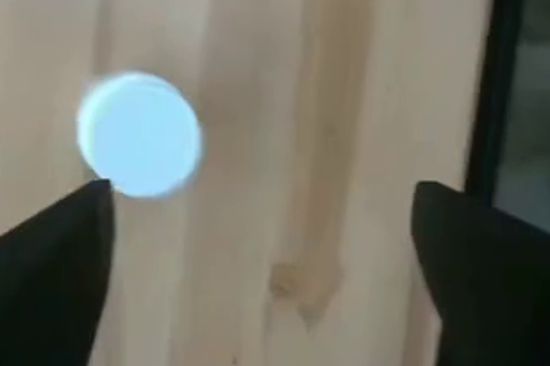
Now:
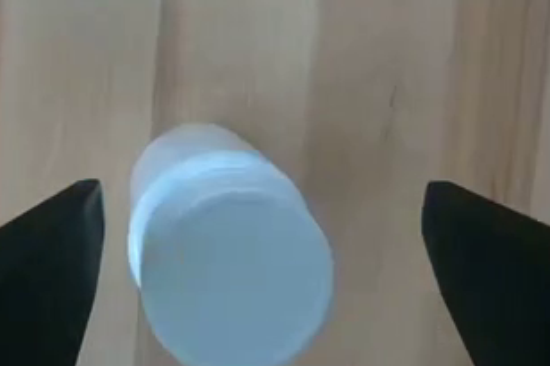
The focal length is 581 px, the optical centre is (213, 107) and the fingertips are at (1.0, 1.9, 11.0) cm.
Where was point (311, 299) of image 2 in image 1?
[185, 152]
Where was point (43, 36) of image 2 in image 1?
[18, 3]
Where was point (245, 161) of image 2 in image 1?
[150, 76]
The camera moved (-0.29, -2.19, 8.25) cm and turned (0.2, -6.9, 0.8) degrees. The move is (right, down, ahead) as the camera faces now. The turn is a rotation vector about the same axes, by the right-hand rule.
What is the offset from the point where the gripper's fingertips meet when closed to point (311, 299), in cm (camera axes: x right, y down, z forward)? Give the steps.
Match in image 1: (185, 152)
Lens distortion: small
Corrected for the turn = (185, 152) rotated by (-0.2, 6.9, -0.8) degrees = (256, 154)
Parallax in y = 154 - 299 = -145 px
Pixels from centre = 154 - 107 = 47 px
Depth = (focal length * move down - pixels from centre * move ahead) / parallax = (581 * (-2.19) - 47 * 8.25) / (-145) = (-1272.39 - 387.75) / (-145) = -1660.14 / (-145) = 11.4 cm
Right of the camera = (x - centre x) * depth / focal length = (311 - 213) * 11.4 / 581 = 1.9 cm
Down from the camera = (y - centre y) * depth / focal length = (299 - 107) * 11.4 / 581 = 3.8 cm
From the fingertips = (right, down, depth) - fingertips = (1.9, 3.8, 11.4) - (1.0, 1.9, 11.0) = (0.9, 1.9, 0.4) cm
Is that point where the fingertips would close? no
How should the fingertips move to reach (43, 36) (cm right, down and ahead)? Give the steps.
Match in image 1: (18, 3)
Lens distortion: small
Corrected for the turn = (18, 3) rotated by (-0.2, 6.9, -0.8) degrees = (92, 11)
Parallax in x = 92 - 43 = 49 px
Pixels from centre = 92 - 213 = -121 px
Depth = (focal length * move right - pixels from centre * move ahead) / parallax = (581 * (-0.29) - (-121) * 8.25) / 49 = (-168.49 - (-998.25)) / 49 = 829.76 / 49 = 16.9 cm
Right of the camera = (x - centre x) * depth / focal length = (43 - 213) * 16.9 / 581 = -4.9 cm
Down from the camera = (y - centre y) * depth / focal length = (36 - 107) * 16.9 / 581 = -2.1 cm
From the fingertips = (right, down, depth) - fingertips = (-4.9, -2.1, 16.9) - (1.0, 1.9, 11.0) = (-5.9, -4.0, 5.9) cm
Is that point where the fingertips would close? no
